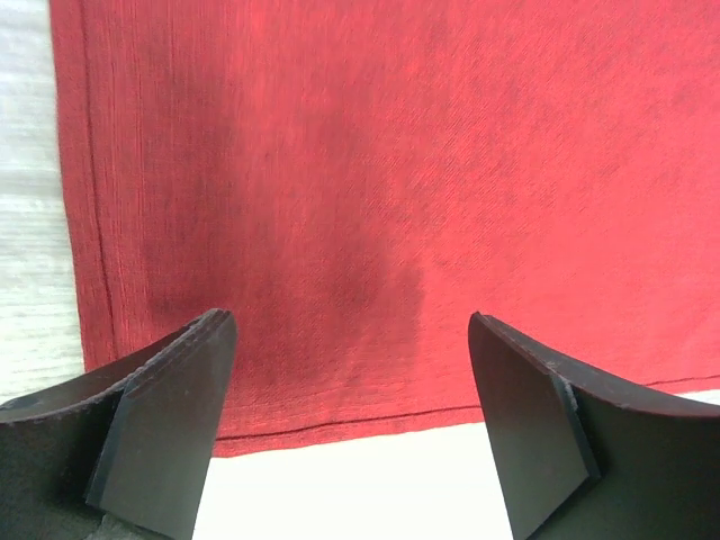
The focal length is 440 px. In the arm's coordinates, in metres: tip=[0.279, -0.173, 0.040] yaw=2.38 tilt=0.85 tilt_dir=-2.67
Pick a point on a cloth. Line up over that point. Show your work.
Cloth: pixel (353, 174)
Spot straight below the gripper: (327, 313)
Error right in the picture ≈ 0.010 m
Error up in the picture ≈ 0.054 m
Picture right, in the arm's axes = (cos(yaw), sin(yaw)) = (cos(2.38), sin(2.38)) = (-0.724, 0.690)
Picture up, in the arm's axes = (-sin(yaw), cos(yaw)) = (-0.690, -0.724)
Move = error right × picture right + error up × picture up = 0.010 × (-0.724, 0.690) + 0.054 × (-0.690, -0.724) = (-0.044, -0.032) m
New position = tip + move = (0.279, -0.173) + (-0.044, -0.032) = (0.235, -0.205) m
Length of the move = √((-0.044)² + (-0.032)²) = 0.054 m
Lined up before the move (within 0.02 m)? 0.054 ≥ 0.02, so no
